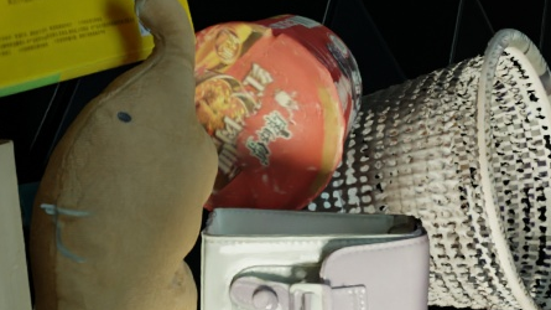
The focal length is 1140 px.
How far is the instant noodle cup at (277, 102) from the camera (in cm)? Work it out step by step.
Opposite edges: (280, 15), (280, 210)
True size ~ 13.6 cm
Size in pixels = 210 - 15 = 195 px
Distance = focal length * true size / size in pixels = 1140 * 13.6 / 195 = 79.5 cm
